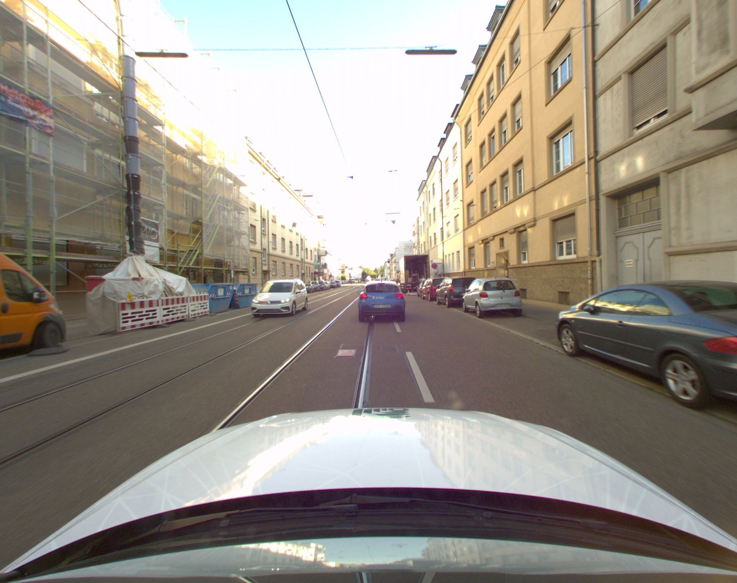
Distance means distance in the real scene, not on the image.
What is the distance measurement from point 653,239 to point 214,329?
44.2ft

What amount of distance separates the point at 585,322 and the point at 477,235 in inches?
802

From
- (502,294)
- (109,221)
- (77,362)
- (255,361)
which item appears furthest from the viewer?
(109,221)

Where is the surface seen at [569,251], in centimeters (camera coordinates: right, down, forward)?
(821, -162, 1399)

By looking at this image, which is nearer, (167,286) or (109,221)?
(167,286)

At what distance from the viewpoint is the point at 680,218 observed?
8.34 metres

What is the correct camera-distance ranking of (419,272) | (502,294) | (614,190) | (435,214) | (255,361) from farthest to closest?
(435,214), (419,272), (502,294), (614,190), (255,361)

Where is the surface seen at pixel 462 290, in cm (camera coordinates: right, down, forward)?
(486, -5, 1784)

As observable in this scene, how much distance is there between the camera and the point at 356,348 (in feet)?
25.3

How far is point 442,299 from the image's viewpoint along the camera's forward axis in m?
20.0

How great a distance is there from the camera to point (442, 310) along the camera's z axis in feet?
53.5

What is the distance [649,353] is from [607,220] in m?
8.16

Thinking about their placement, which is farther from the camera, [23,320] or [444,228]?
[444,228]

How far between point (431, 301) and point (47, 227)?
1959cm

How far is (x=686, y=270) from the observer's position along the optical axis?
8255mm

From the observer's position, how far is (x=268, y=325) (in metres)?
12.1

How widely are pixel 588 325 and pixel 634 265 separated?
248 inches

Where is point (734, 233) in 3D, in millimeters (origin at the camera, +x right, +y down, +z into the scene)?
(7701, -1198, 7096)

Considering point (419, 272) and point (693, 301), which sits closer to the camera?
point (693, 301)

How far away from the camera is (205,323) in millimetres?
13813

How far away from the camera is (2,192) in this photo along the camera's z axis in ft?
34.2

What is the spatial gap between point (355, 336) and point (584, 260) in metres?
8.98

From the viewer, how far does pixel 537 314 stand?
41.5 ft
